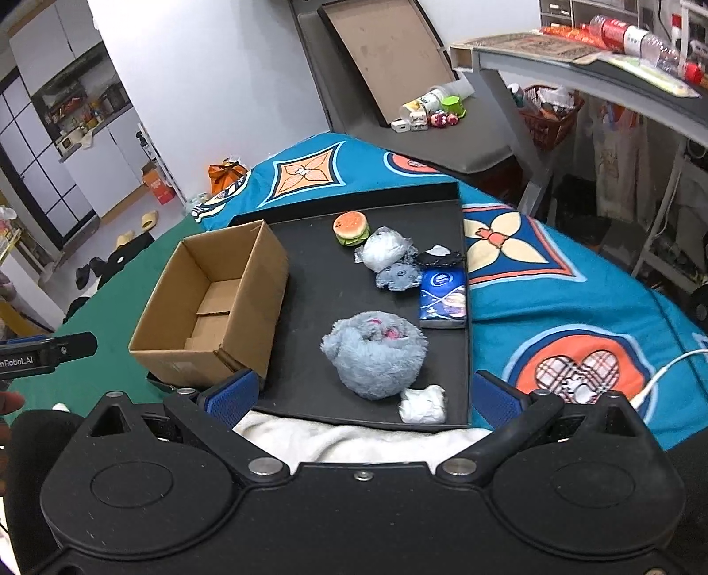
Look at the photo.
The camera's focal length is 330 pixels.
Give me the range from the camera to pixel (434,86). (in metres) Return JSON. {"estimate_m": 0.789}
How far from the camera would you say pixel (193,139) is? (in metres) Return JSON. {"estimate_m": 1.359}
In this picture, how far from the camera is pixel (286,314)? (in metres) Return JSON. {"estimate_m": 0.434}
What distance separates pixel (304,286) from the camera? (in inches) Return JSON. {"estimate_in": 18.0}
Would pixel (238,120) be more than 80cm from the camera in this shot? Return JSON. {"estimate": true}
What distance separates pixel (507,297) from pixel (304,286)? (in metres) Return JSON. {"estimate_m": 0.270}
